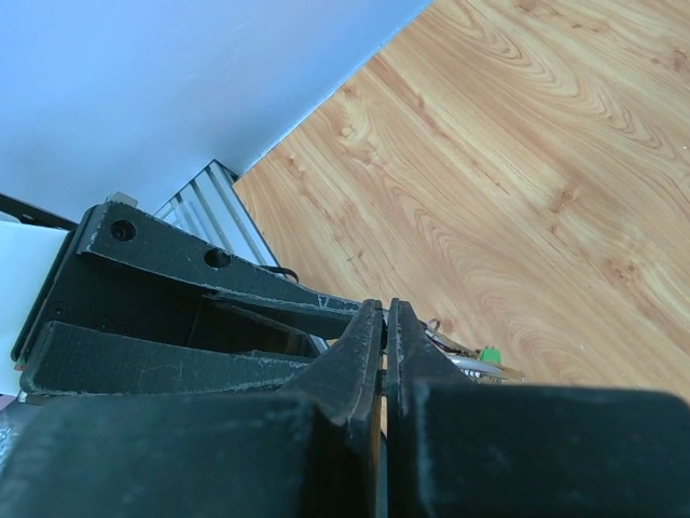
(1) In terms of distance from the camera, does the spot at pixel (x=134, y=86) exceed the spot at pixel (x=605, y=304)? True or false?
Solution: True.
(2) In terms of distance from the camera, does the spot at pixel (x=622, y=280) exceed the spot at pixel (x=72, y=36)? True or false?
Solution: False.
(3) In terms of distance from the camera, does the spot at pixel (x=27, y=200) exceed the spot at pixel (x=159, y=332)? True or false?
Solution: True.
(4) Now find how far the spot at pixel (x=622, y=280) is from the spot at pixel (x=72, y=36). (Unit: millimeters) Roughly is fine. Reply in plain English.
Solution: It's about 586 mm.
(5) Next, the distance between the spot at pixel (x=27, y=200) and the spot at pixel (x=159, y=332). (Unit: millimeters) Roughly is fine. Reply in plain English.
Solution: Around 545 mm.
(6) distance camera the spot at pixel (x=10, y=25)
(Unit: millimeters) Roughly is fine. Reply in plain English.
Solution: Somewhere near 457 mm.
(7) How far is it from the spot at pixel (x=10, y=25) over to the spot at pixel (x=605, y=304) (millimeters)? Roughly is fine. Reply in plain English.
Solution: Roughly 608 mm.
